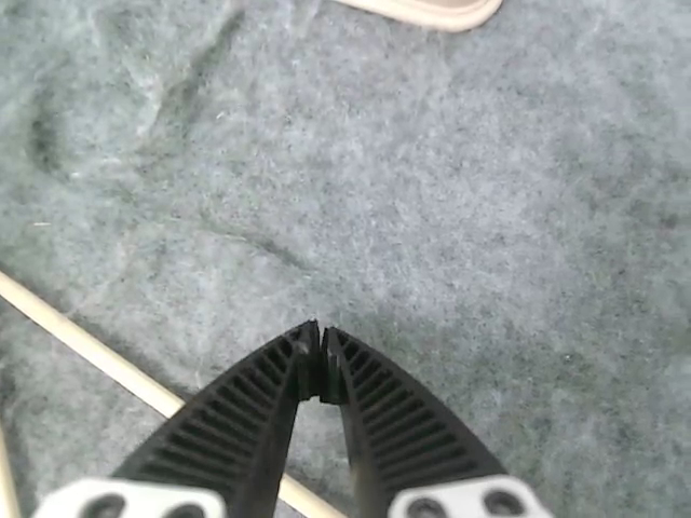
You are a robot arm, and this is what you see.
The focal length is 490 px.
The camera sees the spot at [111, 137] at a depth of fifteen centimetres.
In this image, the depth of the spot at [349, 304] is roughly fourteen centimetres.
Of the spot at [620, 371] and the spot at [203, 21], the more remote from the camera is the spot at [203, 21].
Measured from the camera, the spot at [668, 30] is sixteen centimetres away.
